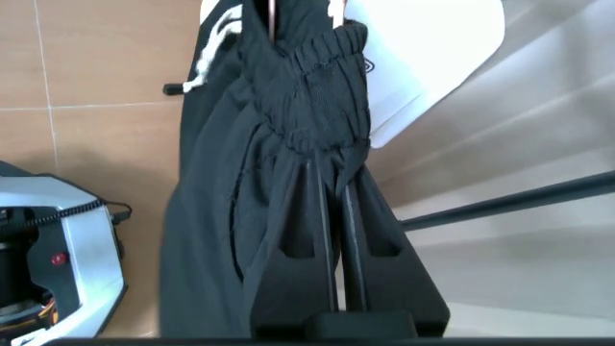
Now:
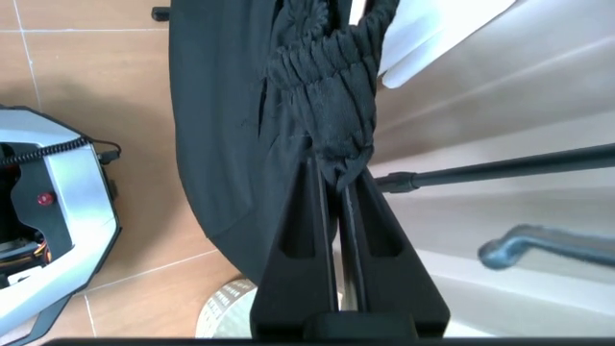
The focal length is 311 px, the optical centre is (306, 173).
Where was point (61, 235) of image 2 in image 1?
[70, 295]
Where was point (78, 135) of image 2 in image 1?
[94, 198]
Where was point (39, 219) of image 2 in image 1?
[51, 279]
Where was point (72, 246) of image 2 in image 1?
[79, 305]
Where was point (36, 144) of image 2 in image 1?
[55, 207]
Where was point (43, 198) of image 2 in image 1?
[57, 258]
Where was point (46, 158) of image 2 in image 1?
[63, 219]
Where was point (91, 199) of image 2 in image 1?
[101, 258]
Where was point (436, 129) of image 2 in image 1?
[422, 181]
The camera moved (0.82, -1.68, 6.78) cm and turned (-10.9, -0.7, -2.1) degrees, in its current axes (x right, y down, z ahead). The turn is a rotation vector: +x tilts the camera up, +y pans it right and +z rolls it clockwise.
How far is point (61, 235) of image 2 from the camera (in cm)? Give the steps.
Same point in image 1: (70, 295)
Lens distortion: small
With the camera's turn undone = (70, 295) rotated by (10.9, 0.7, 2.1) degrees = (85, 222)
Disparity in x = 85 - 61 = 24 px
Pixels from centre = 85 - 306 = -221 px
Depth = (focal length · move right - pixels from centre · move ahead) / disparity = (311 · 0.82 - (-221) · 6.78) / 24 = (255.02 - (-1498.38)) / 24 = 1753.4 / 24 = 73.1 cm
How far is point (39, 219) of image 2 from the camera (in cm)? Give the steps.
Same point in image 1: (51, 279)
Lens distortion: small
With the camera's turn undone = (51, 279) rotated by (10.9, 0.7, 2.1) degrees = (65, 207)
Disparity in x = 65 - 39 = 26 px
Pixels from centre = 65 - 306 = -241 px
Depth = (focal length · move right - pixels from centre · move ahead) / disparity = (311 · 0.82 - (-241) · 6.78) / 26 = (255.02 - (-1633.98)) / 26 = 1889 / 26 = 72.7 cm
